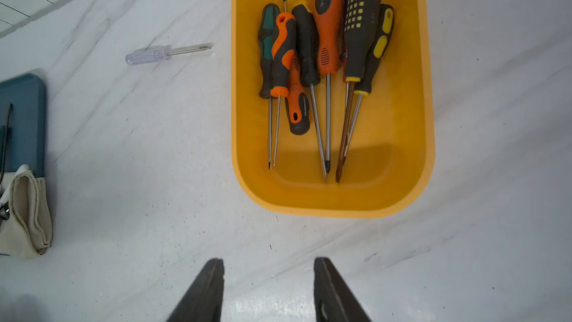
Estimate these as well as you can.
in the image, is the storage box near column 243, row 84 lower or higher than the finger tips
Higher
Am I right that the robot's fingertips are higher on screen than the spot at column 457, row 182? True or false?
False
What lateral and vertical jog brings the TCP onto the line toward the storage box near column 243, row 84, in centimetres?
2.7 centimetres left and 3.1 centimetres up
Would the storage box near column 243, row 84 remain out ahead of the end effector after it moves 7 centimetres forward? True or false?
True
